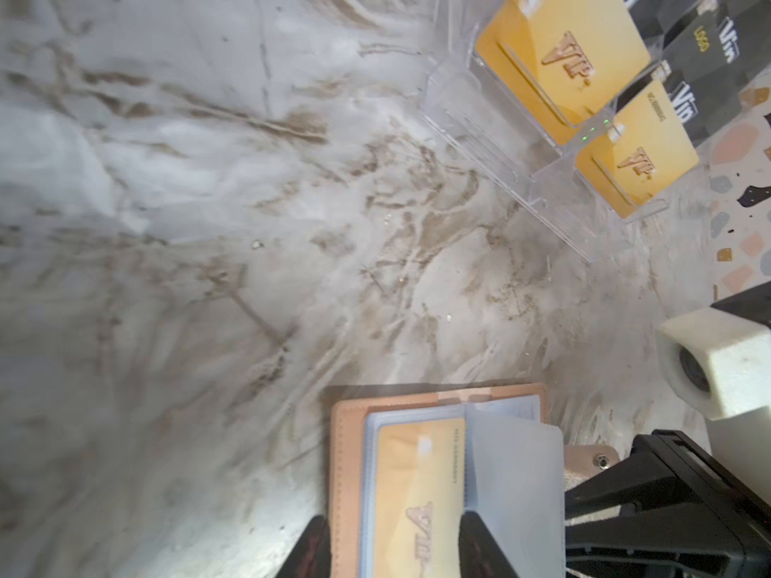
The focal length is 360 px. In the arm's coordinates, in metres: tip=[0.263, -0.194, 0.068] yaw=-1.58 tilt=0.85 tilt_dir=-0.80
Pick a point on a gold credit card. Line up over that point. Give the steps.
Gold credit card: at (565, 51)
Going straight down, the gripper lands at: (302, 478)
Offset right in the picture ≈ 0.113 m
Offset up in the picture ≈ 0.191 m
Picture right, in the arm's axes = (cos(yaw), sin(yaw)) = (cos(-1.58), sin(-1.58)) = (-0.009, -1.000)
Picture up, in the arm's axes = (-sin(yaw), cos(yaw)) = (1.000, -0.009)
Move = offset right × picture right + offset up × picture up = 0.113 × (-0.009, -1.000) + 0.191 × (1.000, -0.009) = (0.190, -0.115) m
New position = tip + move = (0.263, -0.194) + (0.190, -0.115) = (0.453, -0.309) m
Length of the move = √(0.190² + (-0.115)²) = 0.222 m
Lined up already (within 0.02 m)? 0.222 ≥ 0.02, so no
